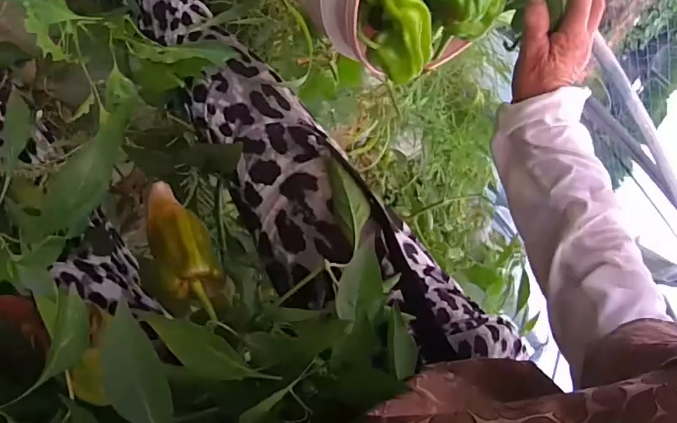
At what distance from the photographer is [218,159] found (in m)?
0.487

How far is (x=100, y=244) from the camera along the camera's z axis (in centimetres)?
50.2

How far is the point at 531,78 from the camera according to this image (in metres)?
0.392

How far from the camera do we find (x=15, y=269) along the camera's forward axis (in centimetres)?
22.5

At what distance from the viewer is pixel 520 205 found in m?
0.414

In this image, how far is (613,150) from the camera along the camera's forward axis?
1.198 metres
